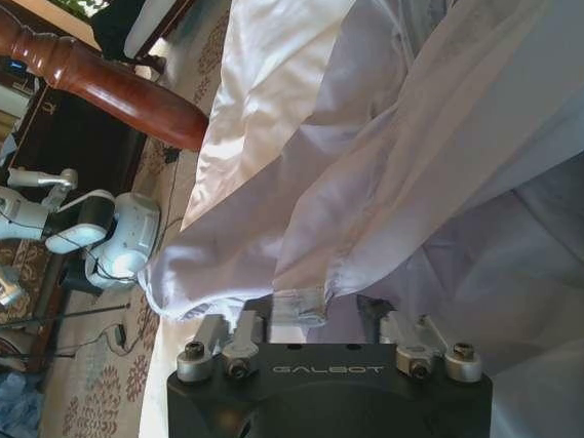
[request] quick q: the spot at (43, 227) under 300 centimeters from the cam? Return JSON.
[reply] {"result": true}
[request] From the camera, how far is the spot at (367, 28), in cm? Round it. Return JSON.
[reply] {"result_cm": 35}
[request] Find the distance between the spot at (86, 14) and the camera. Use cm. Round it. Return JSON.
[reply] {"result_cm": 507}
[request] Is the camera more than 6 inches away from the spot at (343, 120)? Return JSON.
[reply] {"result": true}
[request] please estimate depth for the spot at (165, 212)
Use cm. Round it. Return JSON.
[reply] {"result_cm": 240}
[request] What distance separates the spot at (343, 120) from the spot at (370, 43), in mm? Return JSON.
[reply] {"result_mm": 69}
